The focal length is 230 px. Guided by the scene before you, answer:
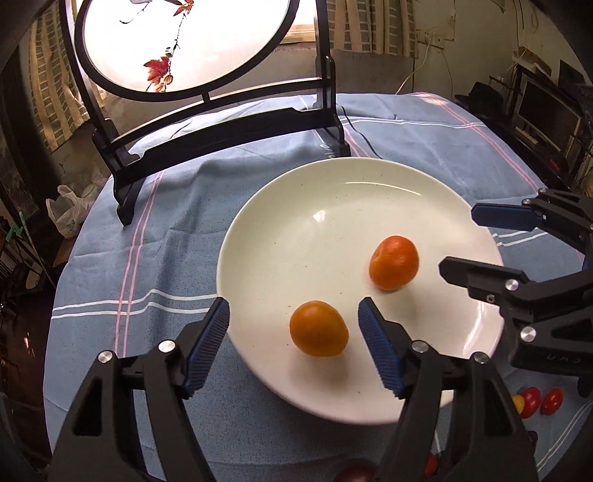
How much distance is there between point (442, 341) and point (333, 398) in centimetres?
9.8

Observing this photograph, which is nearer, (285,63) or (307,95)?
(307,95)

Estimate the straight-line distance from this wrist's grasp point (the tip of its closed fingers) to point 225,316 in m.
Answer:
0.041

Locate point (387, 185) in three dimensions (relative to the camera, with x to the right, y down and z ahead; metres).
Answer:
(0.107, -0.067, 0.238)

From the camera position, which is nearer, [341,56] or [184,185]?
[184,185]

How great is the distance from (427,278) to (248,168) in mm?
266

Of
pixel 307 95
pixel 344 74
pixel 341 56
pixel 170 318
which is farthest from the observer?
pixel 344 74

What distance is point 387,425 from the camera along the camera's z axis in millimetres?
116

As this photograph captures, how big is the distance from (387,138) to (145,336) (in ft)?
1.401

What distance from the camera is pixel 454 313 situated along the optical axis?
0.152 meters

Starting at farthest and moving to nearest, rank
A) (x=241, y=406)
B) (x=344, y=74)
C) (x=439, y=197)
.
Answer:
(x=344, y=74), (x=439, y=197), (x=241, y=406)

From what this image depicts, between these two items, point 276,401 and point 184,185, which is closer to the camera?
point 276,401

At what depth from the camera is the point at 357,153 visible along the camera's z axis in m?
0.310

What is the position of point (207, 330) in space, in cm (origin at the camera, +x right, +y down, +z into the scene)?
(-3.6, 3.6, 8.6)

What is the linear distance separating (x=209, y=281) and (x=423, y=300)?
19.5 cm

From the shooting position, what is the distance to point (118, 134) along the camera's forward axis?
0.254 metres

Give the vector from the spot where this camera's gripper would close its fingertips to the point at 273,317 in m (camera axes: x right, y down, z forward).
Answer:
(-0.015, 0.022, 0.041)

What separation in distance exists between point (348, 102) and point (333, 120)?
0.220 metres

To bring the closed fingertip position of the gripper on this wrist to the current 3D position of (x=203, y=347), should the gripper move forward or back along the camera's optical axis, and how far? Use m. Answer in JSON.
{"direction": "back", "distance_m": 0.051}

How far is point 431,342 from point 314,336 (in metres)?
0.099

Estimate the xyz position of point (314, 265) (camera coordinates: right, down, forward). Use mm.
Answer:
(19, 19, 199)

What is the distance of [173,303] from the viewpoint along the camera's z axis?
187mm

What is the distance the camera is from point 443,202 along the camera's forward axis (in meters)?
0.207

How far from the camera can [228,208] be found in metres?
0.265

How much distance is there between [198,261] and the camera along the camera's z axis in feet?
0.722

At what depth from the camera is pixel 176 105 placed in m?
0.771

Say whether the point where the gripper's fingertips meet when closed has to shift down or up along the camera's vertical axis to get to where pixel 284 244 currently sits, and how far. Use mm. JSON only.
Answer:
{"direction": "up", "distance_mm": 35}
